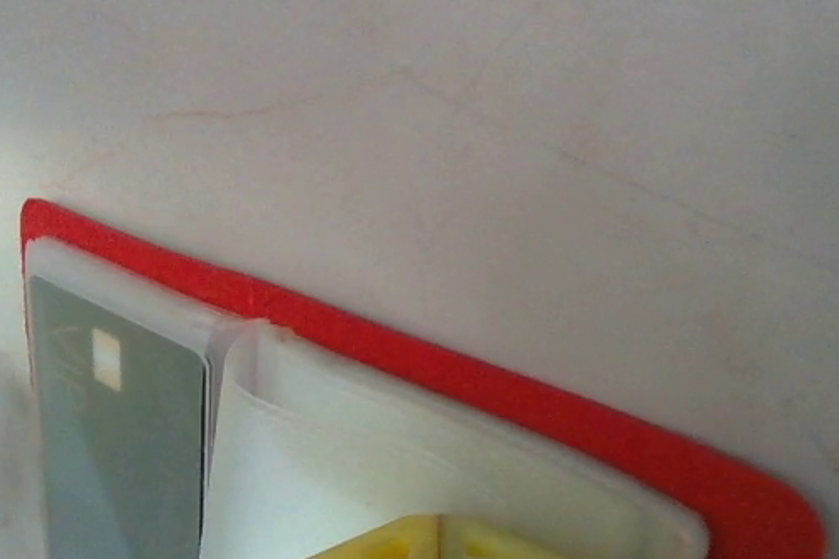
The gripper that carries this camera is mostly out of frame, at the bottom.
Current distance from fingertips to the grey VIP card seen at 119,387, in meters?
0.074
